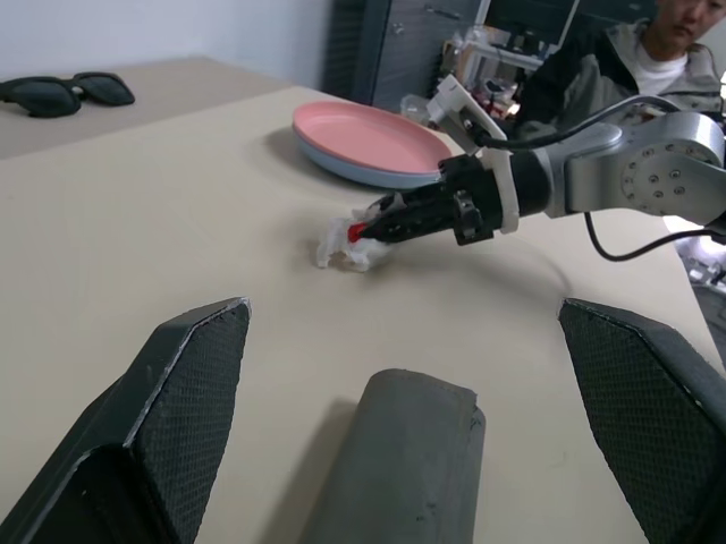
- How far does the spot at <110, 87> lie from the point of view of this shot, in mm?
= 520
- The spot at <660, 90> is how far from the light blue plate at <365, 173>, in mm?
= 1170
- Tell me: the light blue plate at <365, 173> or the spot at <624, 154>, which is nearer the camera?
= spot at <624, 154>
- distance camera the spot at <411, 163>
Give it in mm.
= 543
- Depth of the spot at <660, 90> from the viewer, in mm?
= 1206
